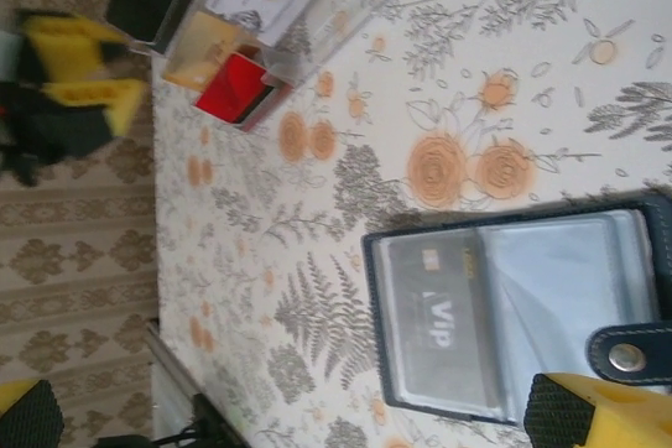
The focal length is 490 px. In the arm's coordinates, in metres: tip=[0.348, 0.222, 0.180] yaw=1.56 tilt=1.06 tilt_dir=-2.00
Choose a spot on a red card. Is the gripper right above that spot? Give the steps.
Red card: at (236, 86)
Spot straight below the gripper: (659, 289)
Gap right in the picture: about -0.278 m
Gap up in the picture: about 0.118 m
Picture right, in the arm's axes = (cos(yaw), sin(yaw)) = (cos(1.56), sin(1.56)) = (0.011, 1.000)
Picture up, in the arm's axes = (-sin(yaw), cos(yaw)) = (-1.000, 0.011)
Move = gap right * picture right + gap up * picture up = -0.278 * (0.011, 1.000) + 0.118 * (-1.000, 0.011) = (-0.121, -0.277) m
Target = tip + move = (0.348, 0.222) + (-0.121, -0.277) = (0.227, -0.055) m
Distance to move = sqrt((-0.121)^2 + (-0.277)^2) = 0.302 m
Lined up (within 0.02 m)? 0.302 >= 0.02, so no
